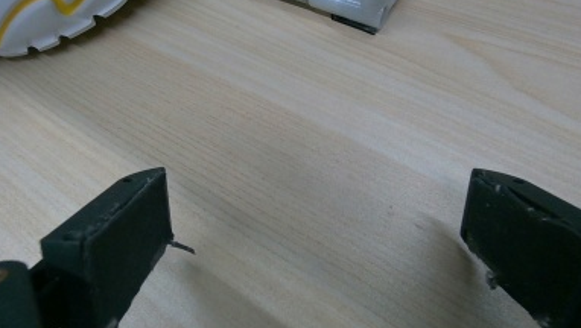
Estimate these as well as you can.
Query: What's the depth to pixel <40, 151>? A rough figure will do. Answer in a sentence.
Result: From the viewpoint of this photo, pixel <40, 151> is 13 cm away.
Query: Quick one: depth of pixel <329, 38>? A rough figure will do. Answer in a sentence.
Result: The camera's distance to pixel <329, 38> comes out to 15 cm.
Query: farther from camera: pixel <142, 148> or pixel <107, 223>? Answer in a sentence.
Result: Comparing pixel <107, 223> and pixel <142, 148>, the more distant object is pixel <142, 148>.
